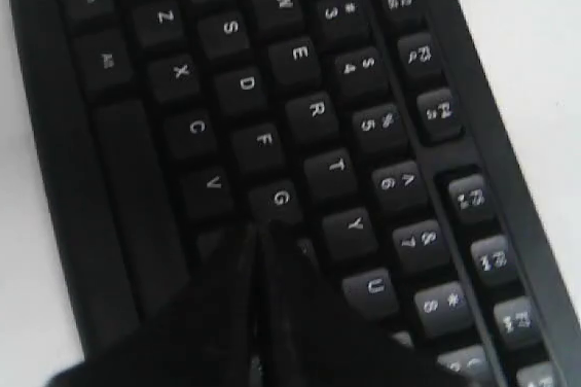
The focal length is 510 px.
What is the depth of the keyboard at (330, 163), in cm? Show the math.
True size ≈ 14.9 cm
Opposite edges: (41, 163), (516, 163)
Size in the image = 516 - 41 = 475 px
Distance from the camera = focal length * true size / size in the image = 510 * 14.9 / 475 = 16.0 cm
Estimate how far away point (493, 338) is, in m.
0.148
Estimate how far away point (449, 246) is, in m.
0.153
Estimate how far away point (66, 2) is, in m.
0.164
